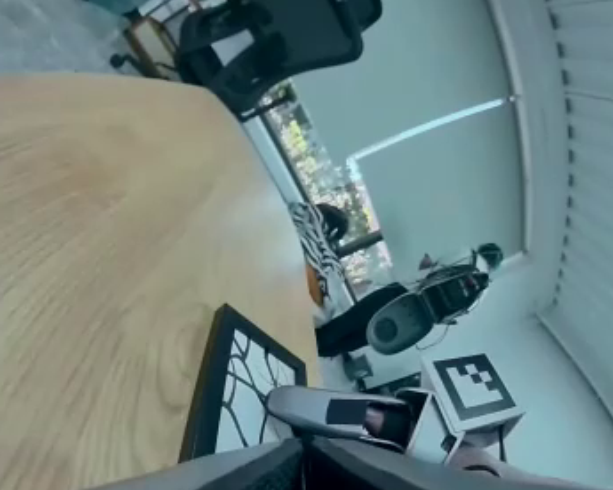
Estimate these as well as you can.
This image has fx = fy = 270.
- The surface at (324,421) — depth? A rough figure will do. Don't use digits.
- Eighteen centimetres
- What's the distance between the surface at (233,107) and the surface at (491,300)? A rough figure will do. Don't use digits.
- Three hundred twenty-eight centimetres
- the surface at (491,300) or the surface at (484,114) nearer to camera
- The surface at (484,114)
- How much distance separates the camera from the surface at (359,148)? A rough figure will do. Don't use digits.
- Two hundred thirty-one centimetres
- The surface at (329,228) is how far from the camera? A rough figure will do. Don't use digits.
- Two hundred thirty-two centimetres
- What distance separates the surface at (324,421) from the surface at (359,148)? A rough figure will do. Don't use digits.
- Two hundred thirty-nine centimetres
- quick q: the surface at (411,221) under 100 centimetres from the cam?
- Nope
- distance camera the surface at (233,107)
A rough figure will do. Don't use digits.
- One hundred twenty centimetres
